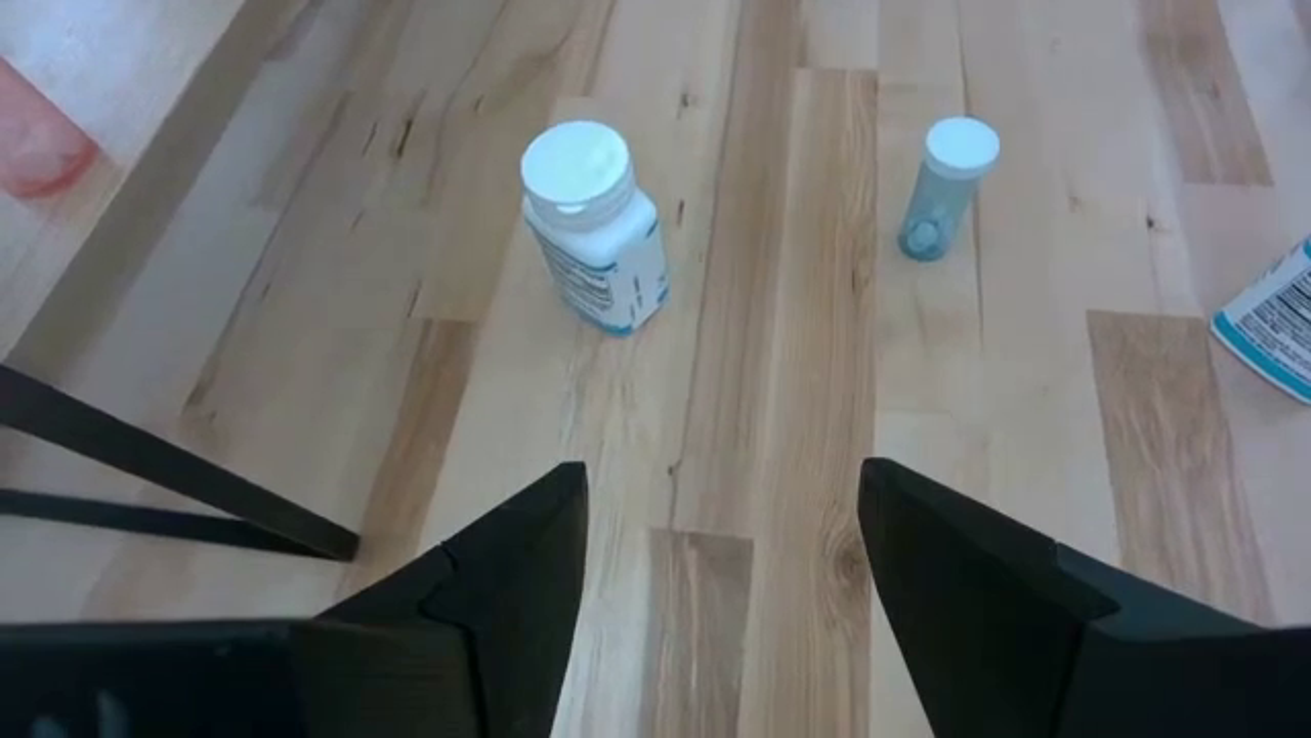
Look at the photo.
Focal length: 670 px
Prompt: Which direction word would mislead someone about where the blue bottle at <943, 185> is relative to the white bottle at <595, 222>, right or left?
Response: left

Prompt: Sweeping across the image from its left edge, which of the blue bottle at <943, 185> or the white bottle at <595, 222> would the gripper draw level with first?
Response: the white bottle

